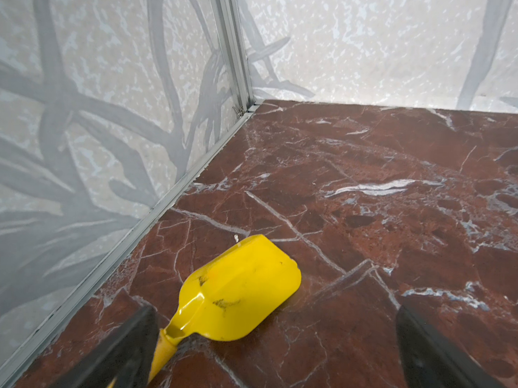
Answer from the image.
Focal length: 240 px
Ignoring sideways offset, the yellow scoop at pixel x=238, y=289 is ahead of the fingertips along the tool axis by 6.1 cm.
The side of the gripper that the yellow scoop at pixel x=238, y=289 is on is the left.
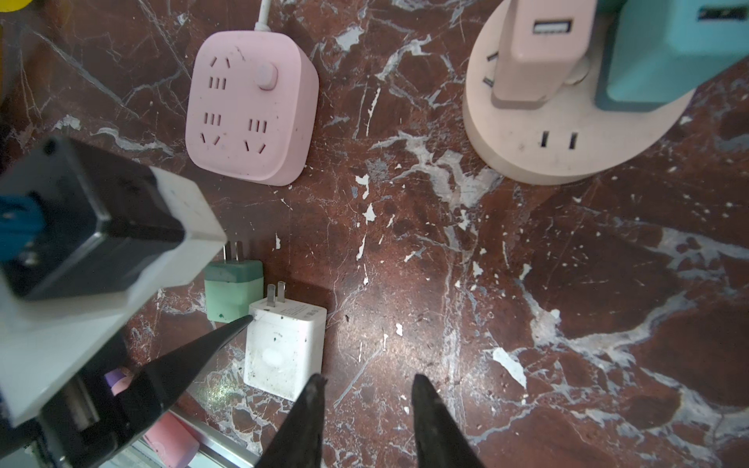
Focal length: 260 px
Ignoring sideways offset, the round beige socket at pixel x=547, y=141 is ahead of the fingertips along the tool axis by 8.0 cm.
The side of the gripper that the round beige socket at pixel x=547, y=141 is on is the right.
